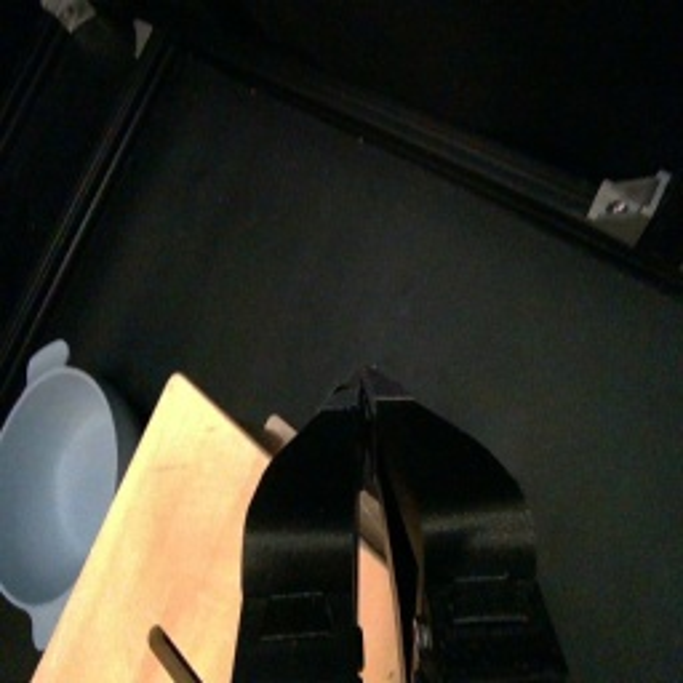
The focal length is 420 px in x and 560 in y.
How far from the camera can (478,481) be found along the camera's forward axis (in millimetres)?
79

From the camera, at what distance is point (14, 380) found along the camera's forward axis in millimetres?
379

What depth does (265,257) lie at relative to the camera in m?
0.318

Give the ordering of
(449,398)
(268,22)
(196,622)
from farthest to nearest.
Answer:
1. (268,22)
2. (449,398)
3. (196,622)

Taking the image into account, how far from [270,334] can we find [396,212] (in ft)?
0.359

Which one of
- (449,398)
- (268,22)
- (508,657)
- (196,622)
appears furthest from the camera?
(268,22)

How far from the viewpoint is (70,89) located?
44.1cm

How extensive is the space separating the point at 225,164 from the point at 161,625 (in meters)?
0.272

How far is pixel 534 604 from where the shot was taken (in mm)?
69

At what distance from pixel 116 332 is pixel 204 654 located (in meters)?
0.258

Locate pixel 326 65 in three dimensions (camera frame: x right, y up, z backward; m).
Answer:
(-0.013, 0.154, -0.313)

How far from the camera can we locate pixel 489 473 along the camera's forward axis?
81mm

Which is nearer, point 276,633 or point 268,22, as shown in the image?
point 276,633

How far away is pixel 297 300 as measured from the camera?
300mm

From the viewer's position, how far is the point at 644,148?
207mm

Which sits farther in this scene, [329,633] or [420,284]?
[420,284]

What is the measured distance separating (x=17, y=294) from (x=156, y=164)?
16.8cm

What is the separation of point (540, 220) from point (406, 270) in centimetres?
8.4

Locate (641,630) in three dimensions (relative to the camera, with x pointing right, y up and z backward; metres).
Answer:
(0.141, -0.104, -0.197)

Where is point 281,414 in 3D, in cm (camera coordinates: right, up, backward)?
(-4.2, -3.9, -28.5)

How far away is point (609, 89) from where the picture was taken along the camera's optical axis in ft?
0.638

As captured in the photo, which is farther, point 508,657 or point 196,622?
point 196,622

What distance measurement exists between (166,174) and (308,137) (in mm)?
139
